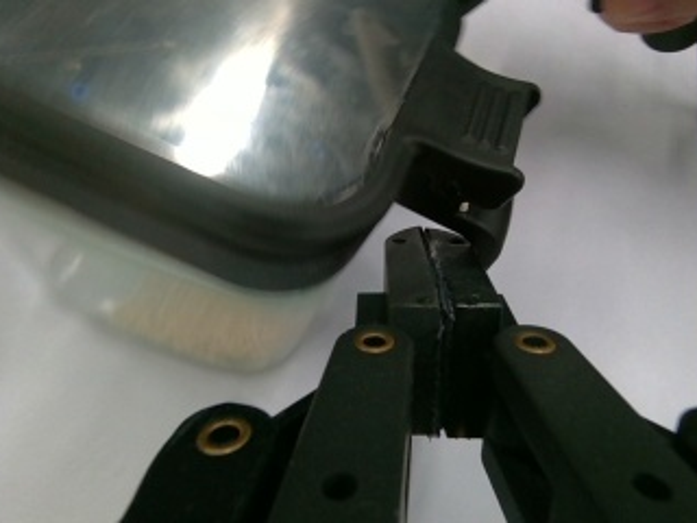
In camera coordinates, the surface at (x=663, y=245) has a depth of 20 cm.
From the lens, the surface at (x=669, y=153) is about 23 cm away.
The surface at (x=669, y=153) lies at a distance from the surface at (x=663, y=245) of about 6 cm.
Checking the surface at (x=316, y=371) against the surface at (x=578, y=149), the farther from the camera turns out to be the surface at (x=578, y=149).
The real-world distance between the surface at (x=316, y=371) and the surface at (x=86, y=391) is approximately 6 cm.
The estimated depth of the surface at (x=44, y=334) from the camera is 13 cm.
